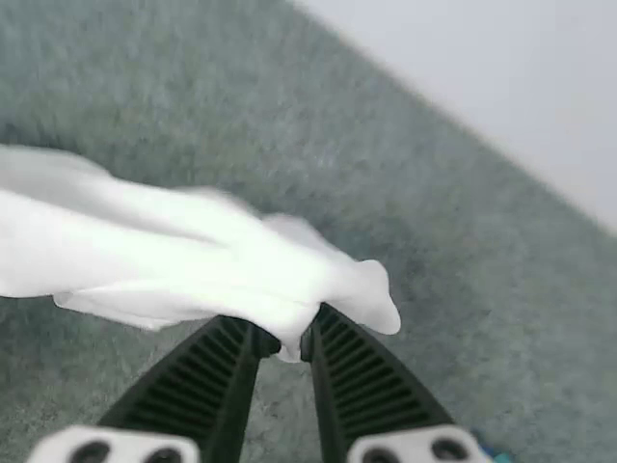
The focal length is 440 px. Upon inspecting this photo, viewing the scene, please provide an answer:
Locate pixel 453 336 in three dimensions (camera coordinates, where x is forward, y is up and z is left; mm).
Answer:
(372, -92, -126)

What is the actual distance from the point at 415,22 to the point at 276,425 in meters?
0.34

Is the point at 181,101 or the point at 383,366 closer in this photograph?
the point at 383,366

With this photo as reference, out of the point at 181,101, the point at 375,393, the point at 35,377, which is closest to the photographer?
the point at 375,393

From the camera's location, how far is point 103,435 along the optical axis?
73 millimetres

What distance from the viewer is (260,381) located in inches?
12.59

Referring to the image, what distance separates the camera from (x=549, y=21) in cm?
31.7

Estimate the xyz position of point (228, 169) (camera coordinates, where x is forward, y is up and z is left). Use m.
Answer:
(0.348, 0.047, 0.062)

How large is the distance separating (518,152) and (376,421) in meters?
0.41

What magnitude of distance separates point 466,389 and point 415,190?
17.3cm

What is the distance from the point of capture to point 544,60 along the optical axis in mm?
340

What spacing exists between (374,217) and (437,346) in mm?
119

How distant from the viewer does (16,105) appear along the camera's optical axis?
318mm

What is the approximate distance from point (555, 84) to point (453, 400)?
268mm

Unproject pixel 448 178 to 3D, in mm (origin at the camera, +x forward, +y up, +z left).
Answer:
(404, 45, -132)

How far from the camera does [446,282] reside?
38.1 centimetres

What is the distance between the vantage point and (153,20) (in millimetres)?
361

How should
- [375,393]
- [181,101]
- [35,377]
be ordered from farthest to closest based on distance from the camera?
[181,101] → [35,377] → [375,393]

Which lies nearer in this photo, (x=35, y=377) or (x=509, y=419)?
(x=35, y=377)

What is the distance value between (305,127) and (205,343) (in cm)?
29.4

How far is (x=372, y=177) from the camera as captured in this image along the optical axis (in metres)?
0.38

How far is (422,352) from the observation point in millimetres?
360

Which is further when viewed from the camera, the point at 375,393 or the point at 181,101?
the point at 181,101
